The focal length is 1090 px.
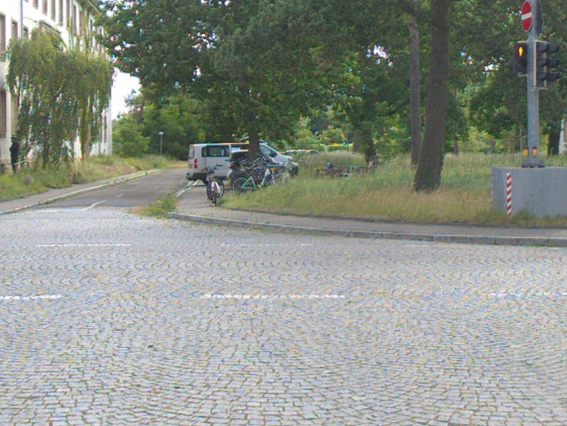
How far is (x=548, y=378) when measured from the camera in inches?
293

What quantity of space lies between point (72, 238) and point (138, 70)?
21.9 m

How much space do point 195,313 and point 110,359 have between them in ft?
7.14

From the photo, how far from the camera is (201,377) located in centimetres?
738

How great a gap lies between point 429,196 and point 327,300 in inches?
658

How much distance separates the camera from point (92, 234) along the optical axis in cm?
1996

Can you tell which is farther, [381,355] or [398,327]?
[398,327]

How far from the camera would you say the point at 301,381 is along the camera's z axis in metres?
7.26

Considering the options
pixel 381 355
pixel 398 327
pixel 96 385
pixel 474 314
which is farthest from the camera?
pixel 474 314

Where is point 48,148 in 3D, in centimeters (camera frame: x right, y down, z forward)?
(-1100, -288, 5093)

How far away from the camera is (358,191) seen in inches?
1134

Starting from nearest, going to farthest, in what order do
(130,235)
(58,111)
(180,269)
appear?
(180,269), (130,235), (58,111)

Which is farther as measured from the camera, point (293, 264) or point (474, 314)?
point (293, 264)

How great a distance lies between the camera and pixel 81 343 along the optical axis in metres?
8.66

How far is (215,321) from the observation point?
9853 millimetres

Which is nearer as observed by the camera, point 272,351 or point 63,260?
point 272,351

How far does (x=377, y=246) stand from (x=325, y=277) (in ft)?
13.3

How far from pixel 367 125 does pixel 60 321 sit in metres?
52.9

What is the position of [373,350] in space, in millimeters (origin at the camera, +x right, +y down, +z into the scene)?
(690, 1007, 8451)

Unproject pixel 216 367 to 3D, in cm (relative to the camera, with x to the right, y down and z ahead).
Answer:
(-47, 103, 767)

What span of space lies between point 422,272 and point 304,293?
226 centimetres

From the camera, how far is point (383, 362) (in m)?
7.86

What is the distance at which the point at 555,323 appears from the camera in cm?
977
